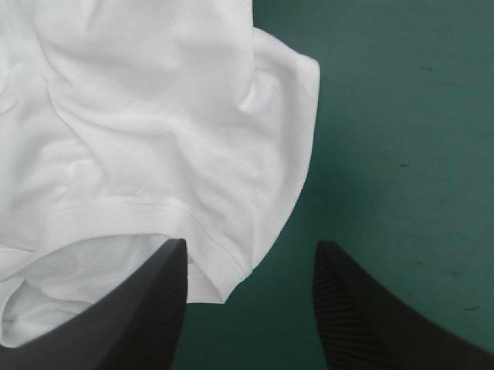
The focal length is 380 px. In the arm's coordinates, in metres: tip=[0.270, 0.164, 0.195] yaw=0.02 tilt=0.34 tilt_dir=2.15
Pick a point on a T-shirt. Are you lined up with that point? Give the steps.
T-shirt: at (158, 117)
Where the gripper would land: (280, 207)
Error right in the image ≈ -0.076 m
Error up in the image ≈ 0.053 m
Image right, in the arm's axes = (cos(yaw), sin(yaw)) = (cos(0.02), sin(0.02)) = (1.000, 0.020)
Image up, in the arm's axes = (-sin(yaw), cos(yaw)) = (-0.020, 1.000)
Move = error right × image right + error up × image up = -0.076 × (1.000, 0.020) + 0.053 × (-0.020, 1.000) = (-0.077, 0.051) m
Target = tip + move = (0.270, 0.164) + (-0.077, 0.051) = (0.193, 0.215) m
Length of the move = √((-0.077)² + 0.051²) = 0.092 m
Lined up (within 0.02 m)? 0.092 ≥ 0.02, so no
